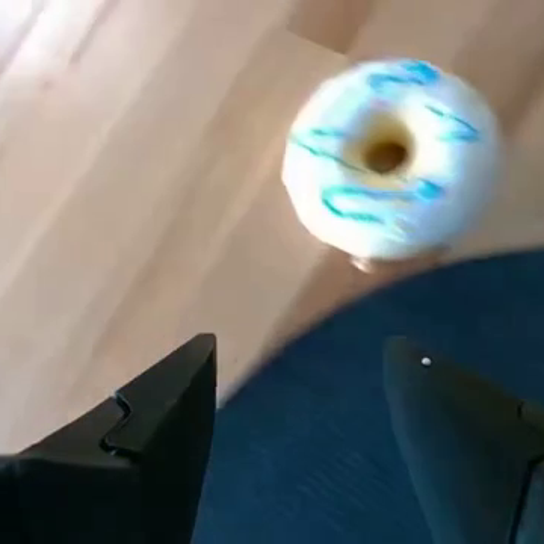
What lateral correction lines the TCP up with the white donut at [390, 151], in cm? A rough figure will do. 4 cm to the right
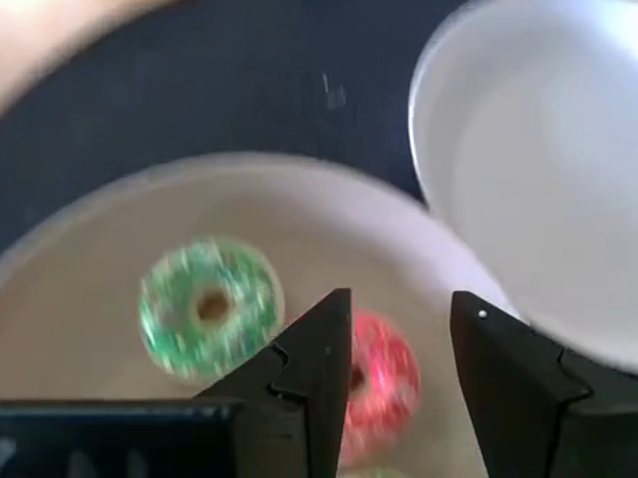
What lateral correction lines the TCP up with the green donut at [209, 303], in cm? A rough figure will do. 7 cm to the left
